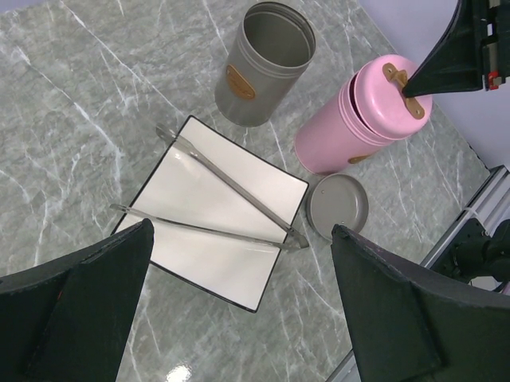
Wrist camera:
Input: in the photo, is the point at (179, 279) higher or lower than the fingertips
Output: lower
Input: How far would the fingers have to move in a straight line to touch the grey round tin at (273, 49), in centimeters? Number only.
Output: 39.5
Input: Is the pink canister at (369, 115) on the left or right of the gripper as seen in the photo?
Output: right
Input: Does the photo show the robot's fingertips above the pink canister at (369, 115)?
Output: no
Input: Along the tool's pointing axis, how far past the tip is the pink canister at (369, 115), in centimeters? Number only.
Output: 24.2
